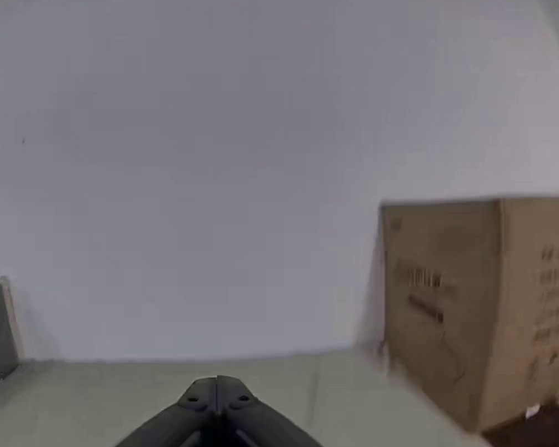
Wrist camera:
In this image, the depth of the spot at x=198, y=99 is roughly 41 inches.
In this image, the depth of the spot at x=0, y=280 is roughly 37 inches.
In this image, the depth of the spot at x=345, y=337 is roughly 44 inches.
In this image, the depth of the spot at x=408, y=166 is roughly 44 inches.
In this image, the depth of the spot at x=367, y=336 is roughly 44 inches.
